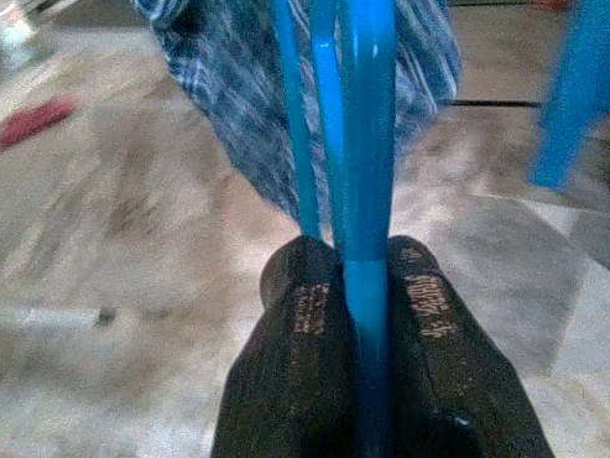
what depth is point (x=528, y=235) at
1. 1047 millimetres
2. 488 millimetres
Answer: 1. 1047 millimetres
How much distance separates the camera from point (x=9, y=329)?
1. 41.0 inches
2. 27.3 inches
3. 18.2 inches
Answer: 1. 41.0 inches
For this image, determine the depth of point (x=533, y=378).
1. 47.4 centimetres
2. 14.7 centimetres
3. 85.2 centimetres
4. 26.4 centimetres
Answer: 3. 85.2 centimetres
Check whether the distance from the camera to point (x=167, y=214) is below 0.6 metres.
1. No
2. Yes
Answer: 1. No
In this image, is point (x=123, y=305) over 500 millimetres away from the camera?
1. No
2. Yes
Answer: 2. Yes
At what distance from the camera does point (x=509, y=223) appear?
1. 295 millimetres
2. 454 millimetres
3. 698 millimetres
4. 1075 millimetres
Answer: 4. 1075 millimetres
